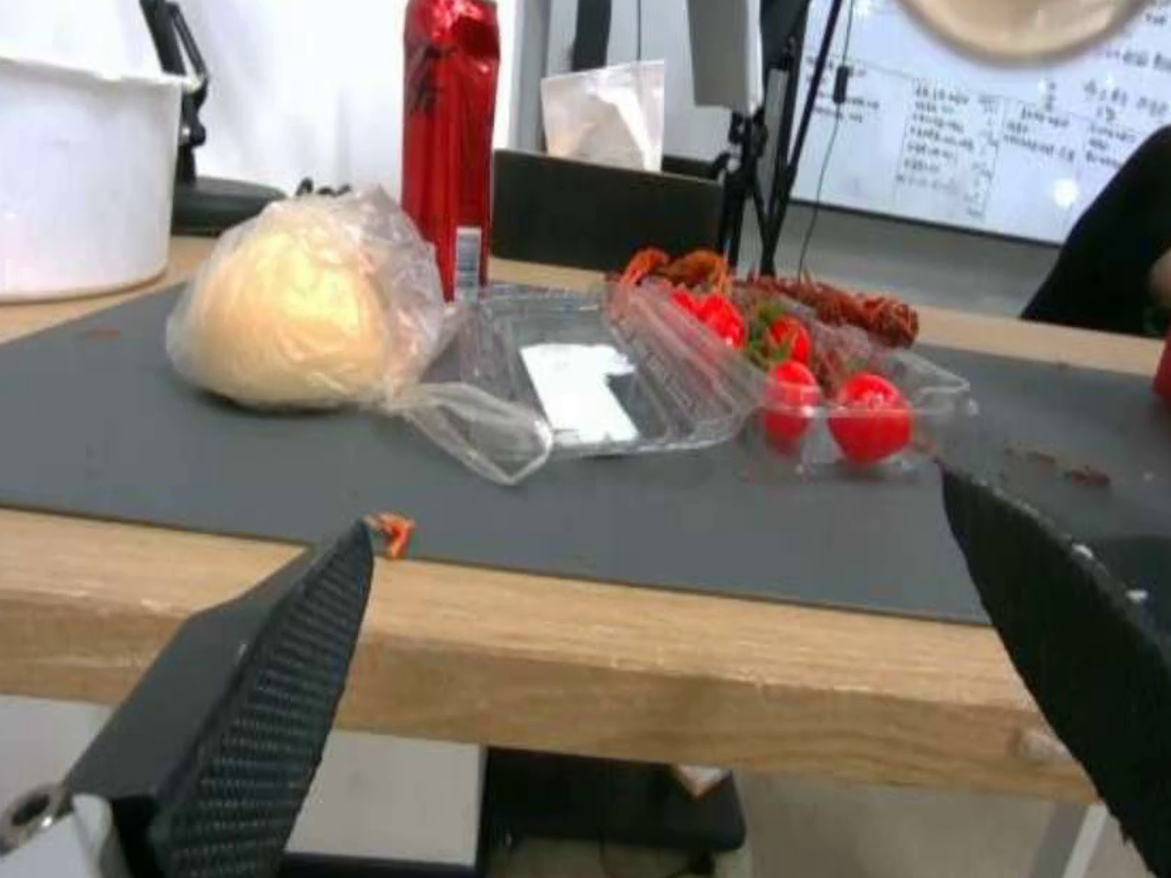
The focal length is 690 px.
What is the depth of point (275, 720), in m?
0.087
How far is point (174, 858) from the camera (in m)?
0.068
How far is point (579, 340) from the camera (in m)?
0.387
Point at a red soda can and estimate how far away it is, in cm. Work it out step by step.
Location: (452, 50)
Opposite edges: (403, 141), (489, 142)
Size in pixels = sqrt((489 - 403)^2 + (142 - 141)^2) = 86 px
Actual size: about 5.1 cm
Depth = focal length * actual size / size in pixels = 690 * 5.1 / 86 = 40.9 cm
